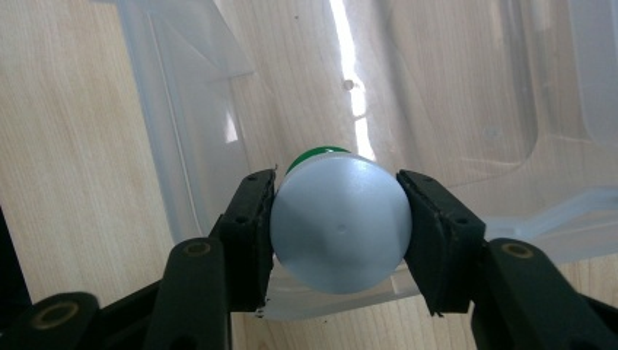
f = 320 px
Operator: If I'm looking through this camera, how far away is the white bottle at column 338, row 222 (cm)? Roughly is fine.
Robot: 9 centimetres
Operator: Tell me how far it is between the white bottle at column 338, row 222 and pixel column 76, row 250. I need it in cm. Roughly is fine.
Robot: 19 centimetres
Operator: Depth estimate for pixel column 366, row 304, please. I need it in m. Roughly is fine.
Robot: 0.20 metres
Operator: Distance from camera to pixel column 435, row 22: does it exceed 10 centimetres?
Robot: yes
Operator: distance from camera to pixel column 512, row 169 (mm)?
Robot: 192 millimetres
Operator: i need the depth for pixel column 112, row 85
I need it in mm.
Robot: 185 millimetres
